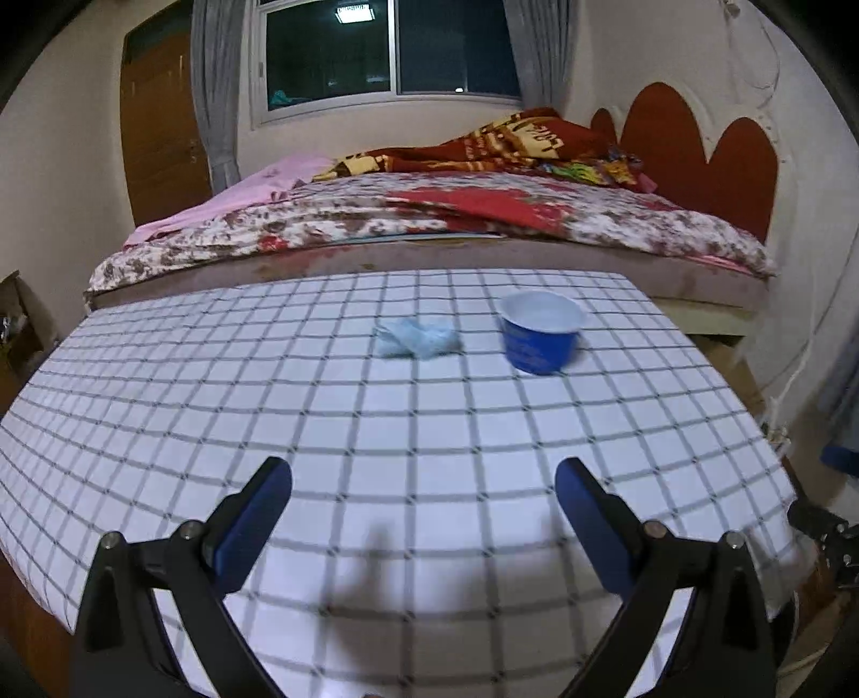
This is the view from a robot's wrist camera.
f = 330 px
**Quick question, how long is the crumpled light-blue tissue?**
8.1 centimeters.

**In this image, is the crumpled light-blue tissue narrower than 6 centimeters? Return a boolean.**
True

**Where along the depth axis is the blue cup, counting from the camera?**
25.8 centimeters.

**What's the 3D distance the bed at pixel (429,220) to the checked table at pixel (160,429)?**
49.0 centimeters.

